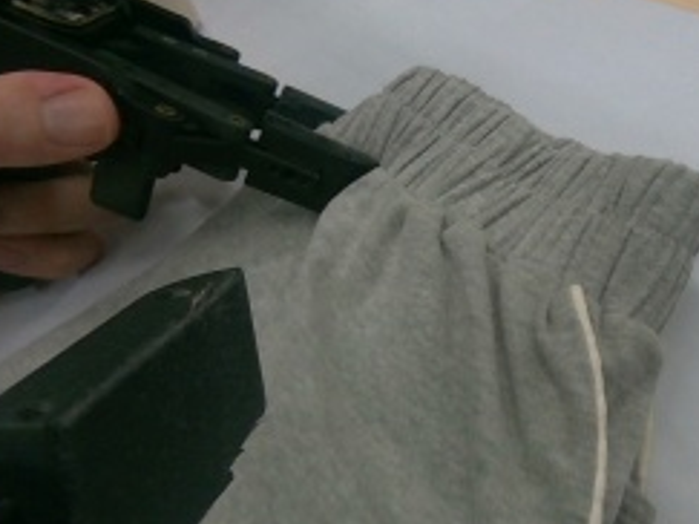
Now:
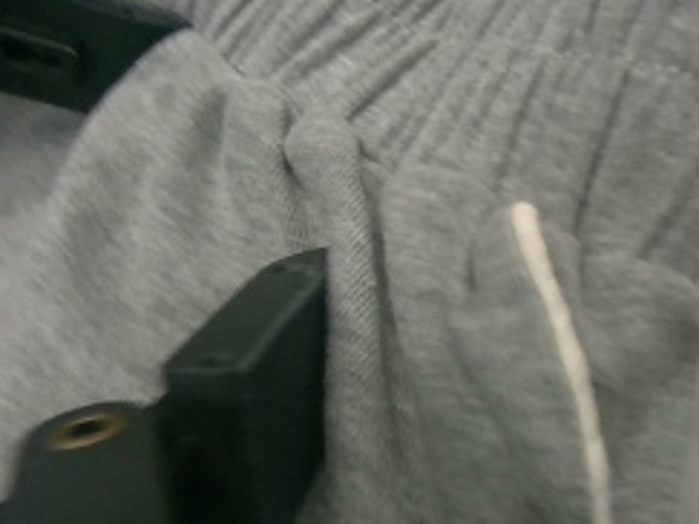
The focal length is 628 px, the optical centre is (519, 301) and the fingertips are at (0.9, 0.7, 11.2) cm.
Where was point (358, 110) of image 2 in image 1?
[485, 225]
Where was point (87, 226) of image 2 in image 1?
[317, 266]
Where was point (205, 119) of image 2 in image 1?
[393, 219]
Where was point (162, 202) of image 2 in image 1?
[365, 260]
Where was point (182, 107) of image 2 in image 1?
[379, 211]
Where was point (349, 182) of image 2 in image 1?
[480, 260]
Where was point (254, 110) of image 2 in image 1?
[423, 218]
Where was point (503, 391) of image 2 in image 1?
[561, 368]
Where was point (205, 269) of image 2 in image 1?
[390, 295]
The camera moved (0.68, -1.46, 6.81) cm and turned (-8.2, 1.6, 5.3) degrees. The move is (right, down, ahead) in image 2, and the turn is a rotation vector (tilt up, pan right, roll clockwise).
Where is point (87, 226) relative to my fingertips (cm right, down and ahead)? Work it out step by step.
Match in image 1: (317, 266)
Lens distortion: small
Corrected for the turn = (317, 266) rotated by (8.2, -1.6, -5.3) degrees = (287, 194)
Shift in x = 287 − 87 = 200 px
Pixels from centre = 287 − 519 = -232 px
Depth = (focal length × move right − pixels from centre × move ahead) / shift = (628 × 0.68 − (-232) × 6.81) / 200 = (427.04 − (-1579.92)) / 200 = 2006.96 / 200 = 10.0 cm
Right of the camera = (x − centre x) × depth / focal length = (87 − 519) × 10.0 / 628 = -6.9 cm
Down from the camera = (y − centre y) × depth / focal length = (226 − 301) × 10.0 / 628 = -1.2 cm
From the fingertips = (right, down, depth) − fingertips = (-6.9, -1.2, 10.0) − (0.9, 0.7, 11.2) = (-7.8, -1.9, -1.2) cm
Between the fingers? no
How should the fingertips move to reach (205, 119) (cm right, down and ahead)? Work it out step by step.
Match in image 1: (393, 219)
Lens distortion: small
Corrected for the turn = (393, 219) rotated by (8.2, -1.6, -5.3) degrees = (359, 138)
Shift in x = 359 − 205 = 154 px
Pixels from centre = 359 − 519 = -160 px
Depth = (focal length × move right − pixels from centre × move ahead) / shift = (628 × 0.68 − (-160) × 6.81) / 154 = (427.04 − (-1089.6)) / 154 = 1516.64 / 154 = 9.8 cm
Right of the camera = (x − centre x) × depth / focal length = (205 − 519) × 9.8 / 628 = -4.9 cm
Down from the camera = (y − centre y) × depth / focal length = (119 − 301) × 9.8 / 628 = -2.8 cm
From the fingertips = (right, down, depth) − fingertips = (-4.9, -2.8, 9.8) − (0.9, 0.7, 11.2) = (-5.8, -3.5, -1.4) cm
Between the fingers? no
